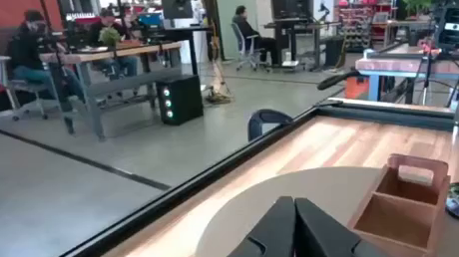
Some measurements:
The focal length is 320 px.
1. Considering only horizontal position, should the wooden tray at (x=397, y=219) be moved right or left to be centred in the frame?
left
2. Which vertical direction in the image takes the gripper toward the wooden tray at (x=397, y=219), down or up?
down
